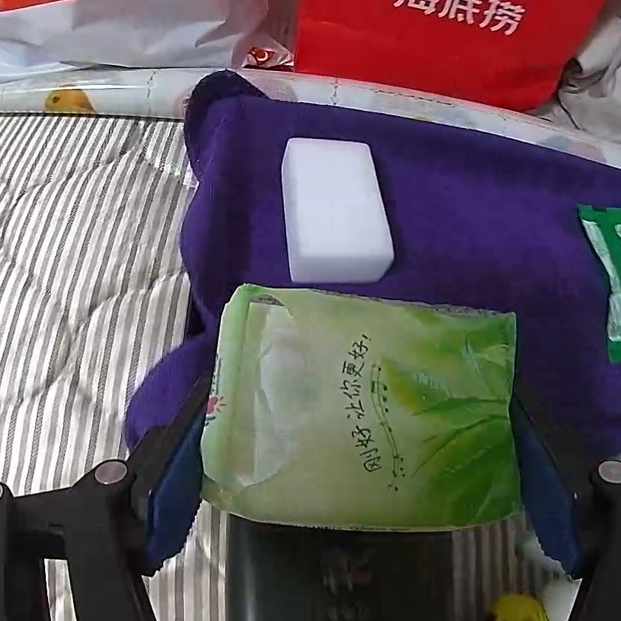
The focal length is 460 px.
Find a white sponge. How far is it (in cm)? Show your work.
Location: (338, 228)
Opposite edges: (284, 214), (383, 206)
Apparent size = sqrt((383 - 284)**2 + (214 - 206)**2) = 99 px
Physical size ~ 5.3 cm
Distance from the camera = focal length * physical size / apparent size = 460 * 5.3 / 99 = 24.6 cm
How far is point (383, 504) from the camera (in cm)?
8.5
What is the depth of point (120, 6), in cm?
21.6
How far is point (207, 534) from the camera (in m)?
0.17
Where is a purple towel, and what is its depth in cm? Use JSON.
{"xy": [481, 212], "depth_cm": 29.8}
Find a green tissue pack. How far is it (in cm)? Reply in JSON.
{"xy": [350, 412], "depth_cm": 9.3}
